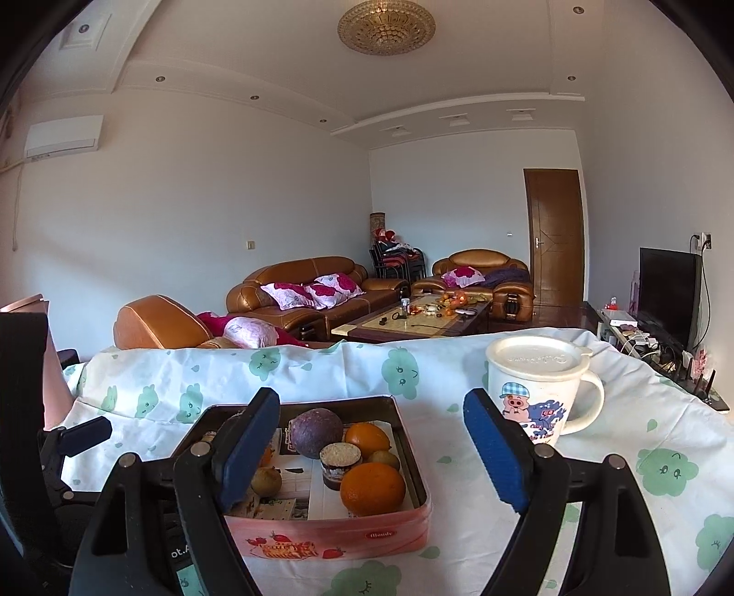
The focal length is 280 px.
Query: Tell me how much more distant point (164, 228) is than the white lidded mug at (537, 384). No need to be exact. Answer in a sentence.
Result: It's 6 ft farther away.
Query: Camera-wise, point (511, 113) or point (161, 319), which is closer? Answer in a sentence.
Result: I'd say point (161, 319).
Query: If I'm looking through this camera, how far away is point (473, 124)? No need to be exact. Answer in a sentence.
Result: The depth is 11 ft.
Query: Which of point (447, 171) and point (293, 306) is at the greater distance from the camera? Answer in a sentence.
Result: I'd go with point (447, 171).
Query: Between point (447, 171) and the white lidded mug at (537, 384), how far is it? No need to be exact. Tell me briefly.
Result: Best guess: 15 ft.
